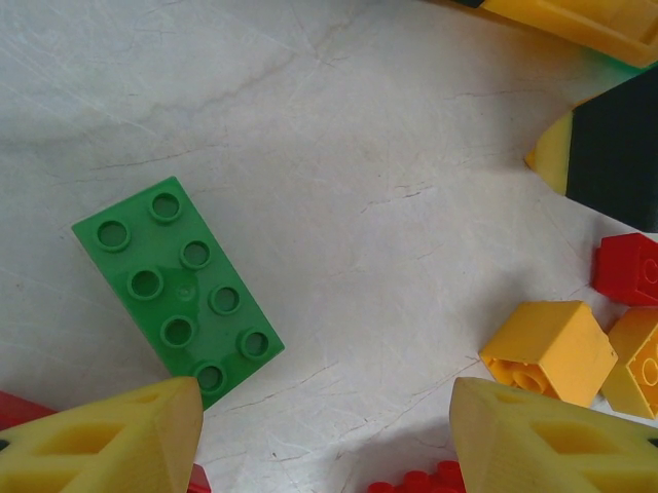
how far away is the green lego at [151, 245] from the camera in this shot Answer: 0.113 metres
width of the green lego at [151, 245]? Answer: 0.030 metres
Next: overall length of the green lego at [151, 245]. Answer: 0.062 metres
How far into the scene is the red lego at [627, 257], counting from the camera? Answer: 0.206 metres
